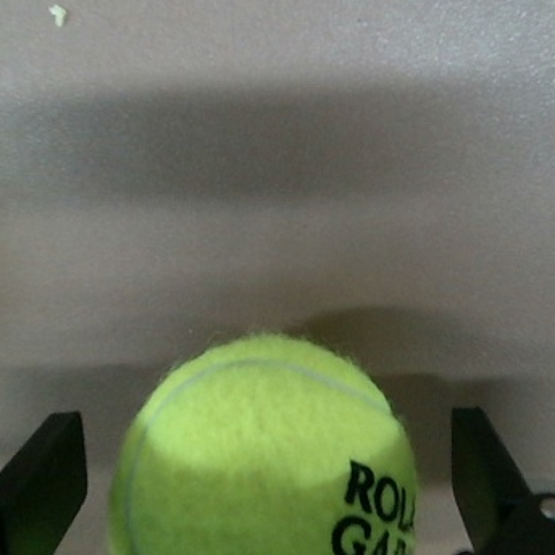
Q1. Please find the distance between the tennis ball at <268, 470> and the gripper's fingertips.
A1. 4.6 centimetres

